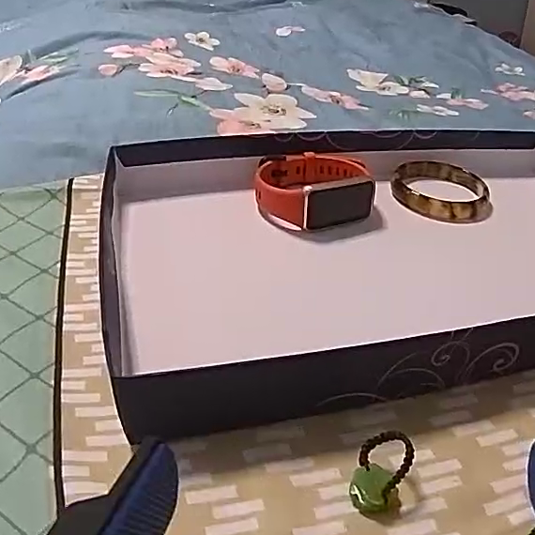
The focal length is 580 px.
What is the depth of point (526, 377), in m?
0.232
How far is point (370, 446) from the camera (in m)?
0.182
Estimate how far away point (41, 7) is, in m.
1.114
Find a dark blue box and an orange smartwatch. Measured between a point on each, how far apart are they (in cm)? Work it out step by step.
Dark blue box: pixel (420, 362), depth: about 20.4 cm
Orange smartwatch: pixel (316, 193), depth: about 28.7 cm
Difference in the image plane: about 8.5 cm
Depth difference = 28.7 - 20.4 = 8.3 cm
Straight-line distance = sqrt(difference in the image plane^2 + depth difference^2) = sqrt(8.5^2 + 8.3^2) = 11.9 cm
